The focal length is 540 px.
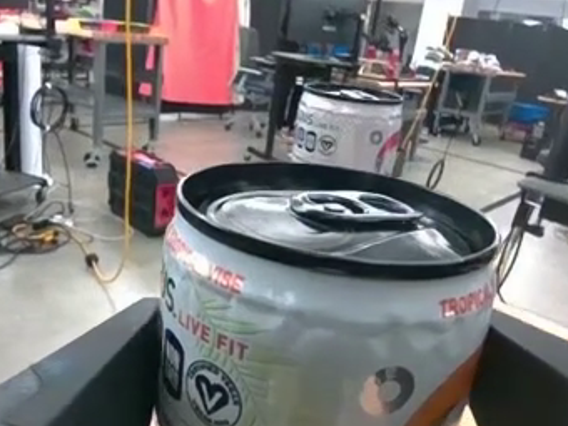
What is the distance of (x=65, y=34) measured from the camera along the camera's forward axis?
3.716 meters

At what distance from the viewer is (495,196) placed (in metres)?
4.633

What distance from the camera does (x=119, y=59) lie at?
4.527m

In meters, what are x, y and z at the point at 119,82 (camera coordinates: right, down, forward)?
(-1.415, -1.115, 4.608)

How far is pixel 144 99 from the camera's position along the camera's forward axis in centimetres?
470.1

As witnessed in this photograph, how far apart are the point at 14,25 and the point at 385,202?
11.207ft

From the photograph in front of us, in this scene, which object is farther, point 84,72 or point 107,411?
point 84,72

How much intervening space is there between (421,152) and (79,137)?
3.388 m

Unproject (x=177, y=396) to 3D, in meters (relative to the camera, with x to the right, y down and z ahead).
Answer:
(-0.017, 0.029, 0.082)

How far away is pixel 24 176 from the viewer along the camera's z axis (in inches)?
130.01

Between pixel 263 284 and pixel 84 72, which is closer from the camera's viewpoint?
pixel 263 284

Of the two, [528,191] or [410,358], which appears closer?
[410,358]

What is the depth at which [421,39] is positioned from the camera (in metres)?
5.907

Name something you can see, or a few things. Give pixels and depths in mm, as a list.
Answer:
- white can (316,361): 70 mm

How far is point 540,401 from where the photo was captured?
7.8 centimetres

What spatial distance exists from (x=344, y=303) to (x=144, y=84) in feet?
15.937

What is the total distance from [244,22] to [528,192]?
17.175ft

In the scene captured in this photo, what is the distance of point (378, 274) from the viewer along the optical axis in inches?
2.72
